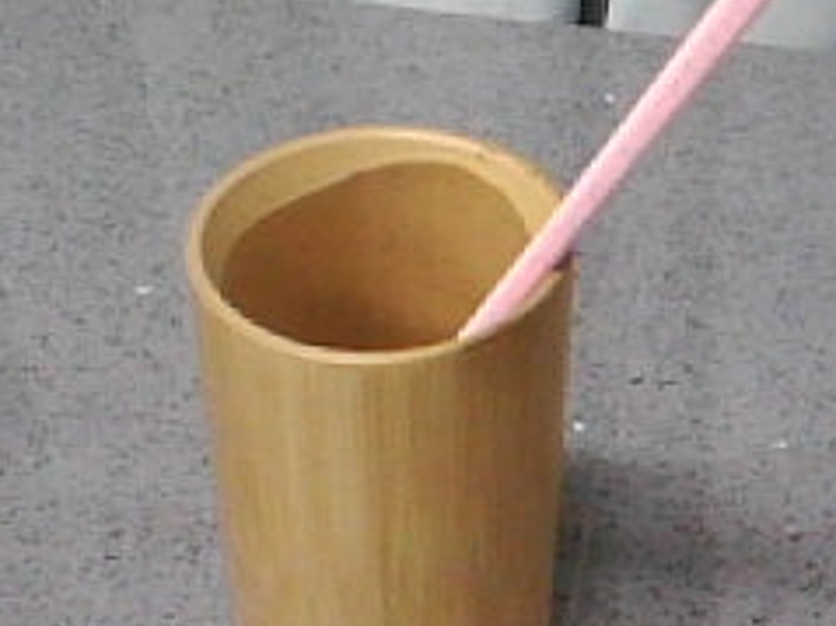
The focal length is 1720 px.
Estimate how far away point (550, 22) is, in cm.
68.6
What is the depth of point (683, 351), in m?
0.530
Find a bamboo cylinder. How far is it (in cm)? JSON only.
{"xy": [386, 452], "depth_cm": 33.6}
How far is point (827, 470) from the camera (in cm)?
49.3
